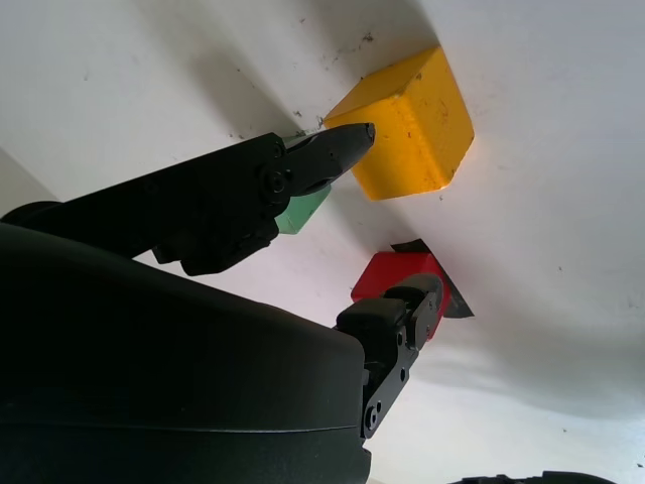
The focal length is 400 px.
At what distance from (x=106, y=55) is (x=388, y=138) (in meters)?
0.262

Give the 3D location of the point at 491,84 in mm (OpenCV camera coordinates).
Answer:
(75, -74, 183)

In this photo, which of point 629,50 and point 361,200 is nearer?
point 629,50

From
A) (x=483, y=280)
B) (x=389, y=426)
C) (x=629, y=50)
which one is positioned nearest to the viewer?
(x=629, y=50)

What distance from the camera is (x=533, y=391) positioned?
1.133 feet

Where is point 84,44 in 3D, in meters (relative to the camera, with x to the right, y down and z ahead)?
(-0.196, -0.158, 0.312)

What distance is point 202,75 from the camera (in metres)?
0.271

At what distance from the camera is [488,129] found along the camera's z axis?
0.655 ft

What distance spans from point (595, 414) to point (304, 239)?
285 mm

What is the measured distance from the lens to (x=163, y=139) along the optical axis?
1.147 ft

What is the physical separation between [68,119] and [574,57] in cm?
45.9

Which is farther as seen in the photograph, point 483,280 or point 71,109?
point 71,109

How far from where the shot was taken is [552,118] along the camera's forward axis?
7.13 inches

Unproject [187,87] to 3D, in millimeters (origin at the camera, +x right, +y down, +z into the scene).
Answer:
(-104, -113, 286)

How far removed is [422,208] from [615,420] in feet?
0.814

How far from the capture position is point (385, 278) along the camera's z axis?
280 millimetres

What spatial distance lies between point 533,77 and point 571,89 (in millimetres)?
17

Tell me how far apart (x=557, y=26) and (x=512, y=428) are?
39.0 cm

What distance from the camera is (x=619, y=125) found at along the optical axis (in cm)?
17.0

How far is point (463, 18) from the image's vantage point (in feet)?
0.558

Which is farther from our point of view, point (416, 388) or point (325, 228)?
point (416, 388)

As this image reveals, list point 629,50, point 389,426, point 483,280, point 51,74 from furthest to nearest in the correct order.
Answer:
1. point 389,426
2. point 51,74
3. point 483,280
4. point 629,50

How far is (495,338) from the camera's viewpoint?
0.318 m
